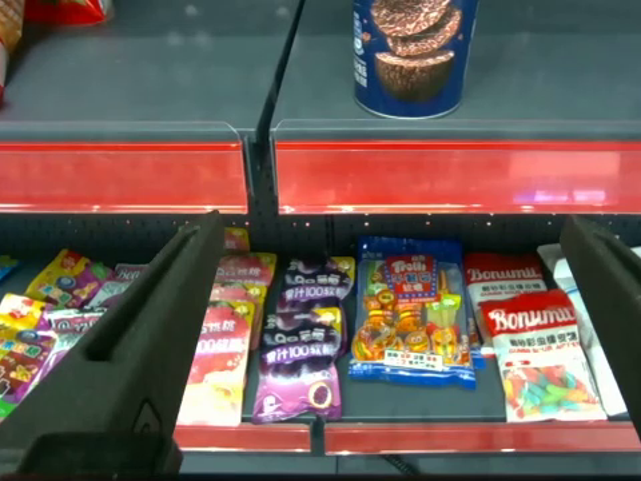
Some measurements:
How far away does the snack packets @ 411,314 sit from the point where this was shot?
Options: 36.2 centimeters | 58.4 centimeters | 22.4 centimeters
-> 58.4 centimeters
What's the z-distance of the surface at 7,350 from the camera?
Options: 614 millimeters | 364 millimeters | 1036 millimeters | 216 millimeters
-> 614 millimeters
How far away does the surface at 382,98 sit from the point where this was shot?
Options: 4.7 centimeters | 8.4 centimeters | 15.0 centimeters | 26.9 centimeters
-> 26.9 centimeters
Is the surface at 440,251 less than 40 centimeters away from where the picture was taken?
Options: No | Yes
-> No
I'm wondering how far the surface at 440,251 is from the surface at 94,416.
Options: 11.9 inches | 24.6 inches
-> 24.6 inches
